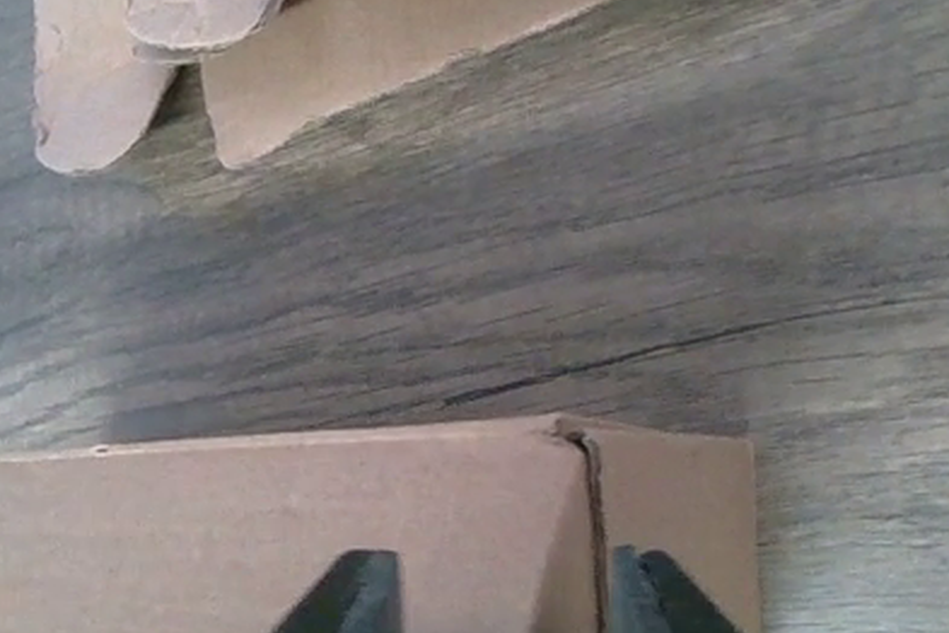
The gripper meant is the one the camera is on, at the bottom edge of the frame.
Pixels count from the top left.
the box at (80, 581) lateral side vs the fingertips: left
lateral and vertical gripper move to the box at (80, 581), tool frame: 5.7 cm to the left, 2.1 cm down
